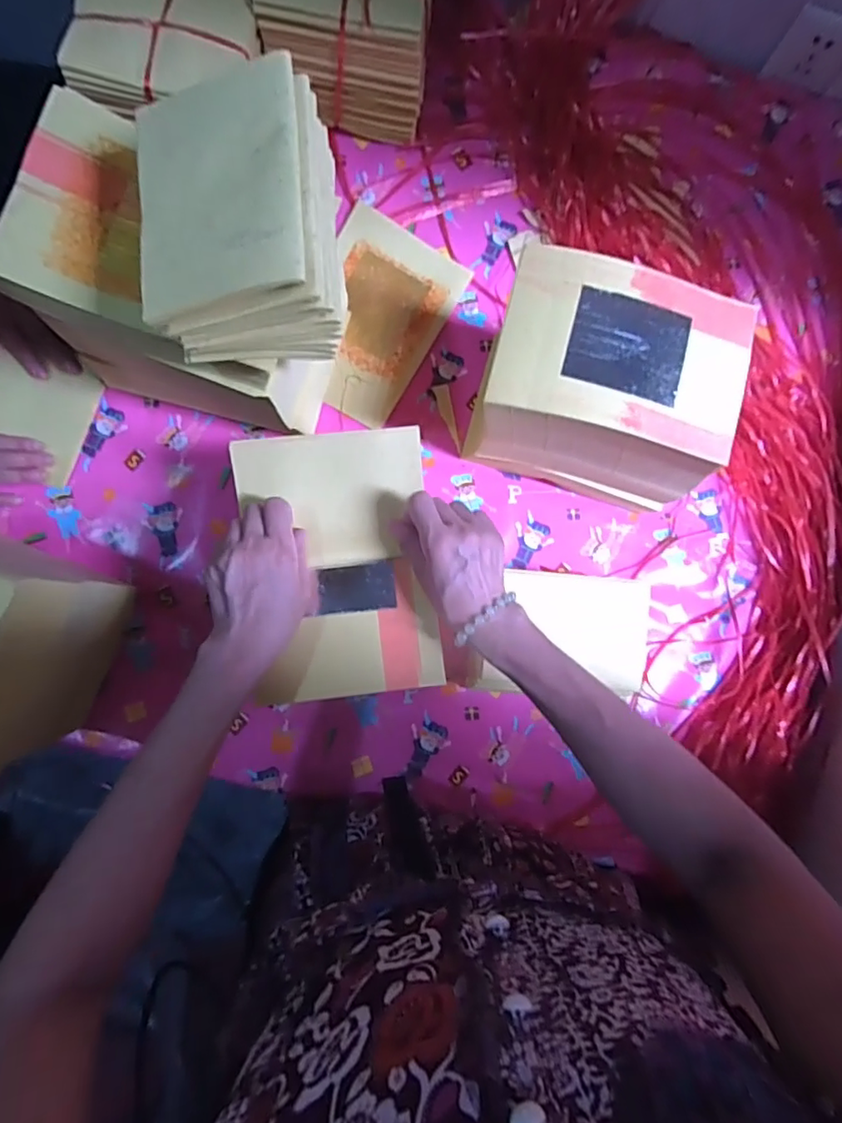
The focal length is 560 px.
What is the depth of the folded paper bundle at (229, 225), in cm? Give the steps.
Edge pixels: (242, 62), (252, 360)
True size ≈ 20.9 cm
Apparent size = √((252 - 242)² + (360 - 62)²) = 298 px
Distance = focal length · true size / apparent size = 560 · 20.9 / 298 = 39.3 cm
